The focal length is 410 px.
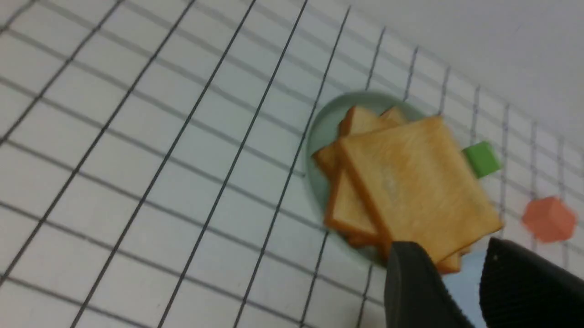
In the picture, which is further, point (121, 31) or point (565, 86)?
point (565, 86)

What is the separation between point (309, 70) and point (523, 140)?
0.29m

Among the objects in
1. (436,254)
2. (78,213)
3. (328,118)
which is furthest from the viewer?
(328,118)

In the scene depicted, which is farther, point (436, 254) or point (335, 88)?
point (335, 88)

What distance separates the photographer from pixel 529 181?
482 mm

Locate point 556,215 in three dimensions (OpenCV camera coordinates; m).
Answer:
(0.272, 0.048, 0.430)

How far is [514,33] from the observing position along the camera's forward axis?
0.45 metres

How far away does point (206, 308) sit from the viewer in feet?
0.93

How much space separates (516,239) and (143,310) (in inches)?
14.73

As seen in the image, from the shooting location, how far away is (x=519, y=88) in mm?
509

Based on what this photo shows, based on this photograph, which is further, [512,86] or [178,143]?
[512,86]

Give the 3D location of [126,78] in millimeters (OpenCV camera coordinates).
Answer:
(-128, -69, 314)

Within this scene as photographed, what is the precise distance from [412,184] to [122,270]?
8.46 inches

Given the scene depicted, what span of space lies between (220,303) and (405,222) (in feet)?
0.48

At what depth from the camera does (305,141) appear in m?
0.34

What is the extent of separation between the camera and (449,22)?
459 millimetres

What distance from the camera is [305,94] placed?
1.252 feet

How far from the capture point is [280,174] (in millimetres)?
341

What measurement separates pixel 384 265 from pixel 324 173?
9.2 centimetres

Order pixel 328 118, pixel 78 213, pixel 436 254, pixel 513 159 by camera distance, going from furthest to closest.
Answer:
pixel 513 159, pixel 328 118, pixel 436 254, pixel 78 213

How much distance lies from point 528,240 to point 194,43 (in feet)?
1.30

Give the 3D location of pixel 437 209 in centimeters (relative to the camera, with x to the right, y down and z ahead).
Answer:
(10.9, 3.1, 31.8)

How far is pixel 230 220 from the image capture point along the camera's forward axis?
0.31 meters
